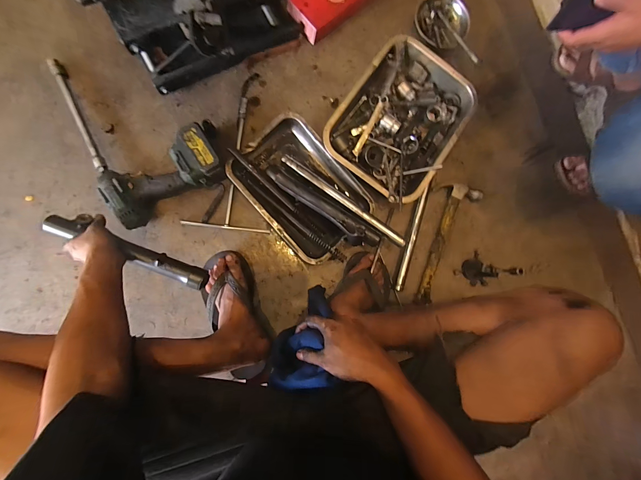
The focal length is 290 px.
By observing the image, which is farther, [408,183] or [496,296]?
[408,183]

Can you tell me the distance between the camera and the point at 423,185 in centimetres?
67.2

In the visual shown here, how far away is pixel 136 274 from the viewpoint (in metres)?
0.652

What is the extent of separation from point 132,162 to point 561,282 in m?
1.150

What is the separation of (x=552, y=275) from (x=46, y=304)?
1.244 metres

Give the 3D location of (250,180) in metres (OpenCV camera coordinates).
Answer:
(-0.163, -0.139, 0.667)

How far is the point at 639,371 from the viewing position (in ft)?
2.671

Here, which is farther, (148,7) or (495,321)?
(148,7)

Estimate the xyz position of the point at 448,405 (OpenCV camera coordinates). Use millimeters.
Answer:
(168, 218, 379)

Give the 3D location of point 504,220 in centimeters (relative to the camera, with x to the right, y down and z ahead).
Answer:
(49.3, -5.2, 77.0)

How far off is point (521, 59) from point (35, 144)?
1.310 m

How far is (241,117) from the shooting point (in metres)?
0.691

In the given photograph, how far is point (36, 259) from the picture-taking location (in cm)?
61.3

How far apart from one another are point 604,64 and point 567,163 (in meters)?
0.326

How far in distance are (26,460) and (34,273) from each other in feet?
1.837

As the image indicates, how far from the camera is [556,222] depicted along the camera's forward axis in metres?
0.814

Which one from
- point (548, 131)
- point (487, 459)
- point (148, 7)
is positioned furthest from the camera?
point (548, 131)

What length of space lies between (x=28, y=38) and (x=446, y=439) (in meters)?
1.110

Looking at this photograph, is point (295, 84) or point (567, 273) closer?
point (295, 84)

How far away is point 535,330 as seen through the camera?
0.368 meters

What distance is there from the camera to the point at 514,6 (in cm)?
86.1

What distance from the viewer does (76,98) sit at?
2.076 feet

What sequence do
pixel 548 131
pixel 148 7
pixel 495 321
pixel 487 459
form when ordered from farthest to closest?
pixel 548 131
pixel 487 459
pixel 148 7
pixel 495 321
